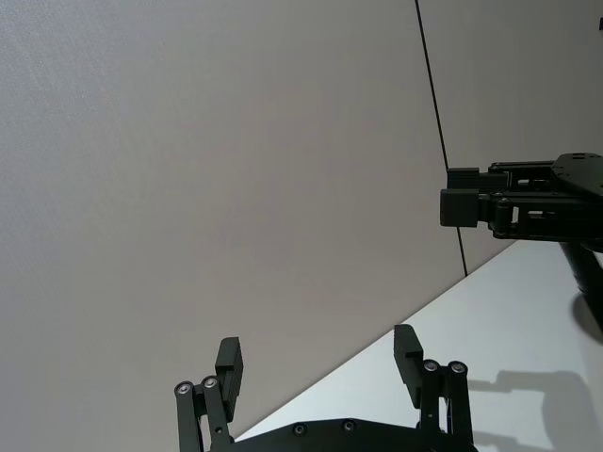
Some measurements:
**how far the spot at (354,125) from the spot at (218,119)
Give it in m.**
Approximately 0.14 m.

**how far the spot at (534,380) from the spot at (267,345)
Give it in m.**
Approximately 0.25 m.

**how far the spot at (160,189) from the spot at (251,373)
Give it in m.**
Approximately 0.19 m.

